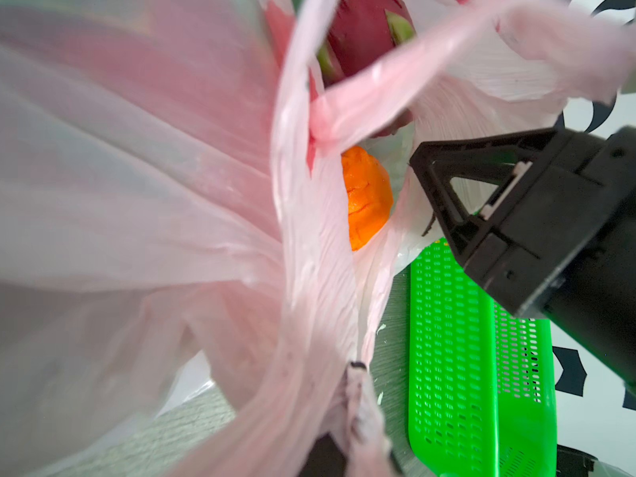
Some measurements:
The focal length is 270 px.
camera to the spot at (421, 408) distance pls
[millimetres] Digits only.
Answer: 262
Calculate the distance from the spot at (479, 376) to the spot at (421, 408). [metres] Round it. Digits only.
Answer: 0.08
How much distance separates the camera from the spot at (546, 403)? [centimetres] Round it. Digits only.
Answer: 37
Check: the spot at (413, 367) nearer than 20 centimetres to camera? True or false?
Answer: False.
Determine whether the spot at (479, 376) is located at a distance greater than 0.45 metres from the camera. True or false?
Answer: False.
